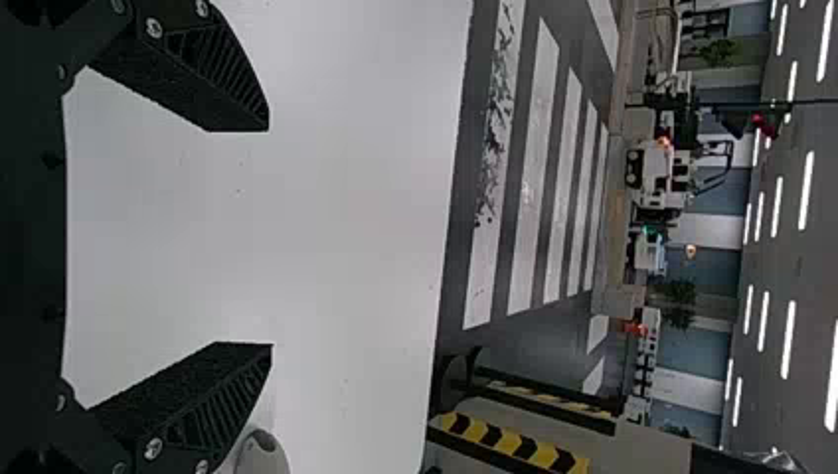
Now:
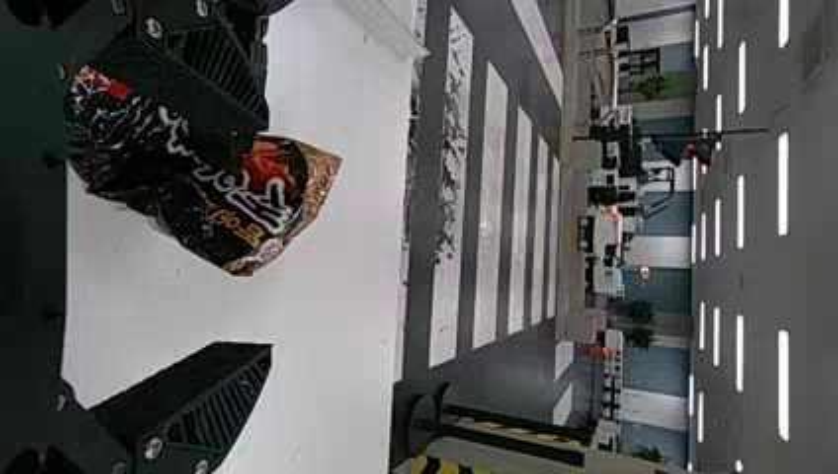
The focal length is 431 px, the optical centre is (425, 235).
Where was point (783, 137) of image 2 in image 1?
out of view
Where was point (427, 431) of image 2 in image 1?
[459, 390]
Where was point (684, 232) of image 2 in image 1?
[738, 211]
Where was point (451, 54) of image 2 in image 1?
[502, 8]
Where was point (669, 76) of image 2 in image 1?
[737, 39]
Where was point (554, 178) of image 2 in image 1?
[601, 147]
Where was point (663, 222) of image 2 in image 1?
[715, 199]
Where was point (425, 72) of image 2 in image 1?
[474, 26]
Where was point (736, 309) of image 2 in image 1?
[788, 294]
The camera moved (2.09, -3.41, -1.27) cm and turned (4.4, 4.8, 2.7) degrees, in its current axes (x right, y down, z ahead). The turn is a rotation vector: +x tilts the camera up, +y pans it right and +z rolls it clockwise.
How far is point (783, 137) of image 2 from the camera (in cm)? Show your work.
In image 1: out of view, so can't triangulate
Estimated depth: about 526.1 cm
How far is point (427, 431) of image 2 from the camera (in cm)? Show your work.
In image 1: (459, 390)
Lens distortion: small
Without the rotation = (459, 390) rotated by (-4.4, -4.8, -2.7) degrees = (432, 427)
Parallax in x = 432 - 427 = 5 px, too small to triangulate
Estimated depth: about 244.1 cm
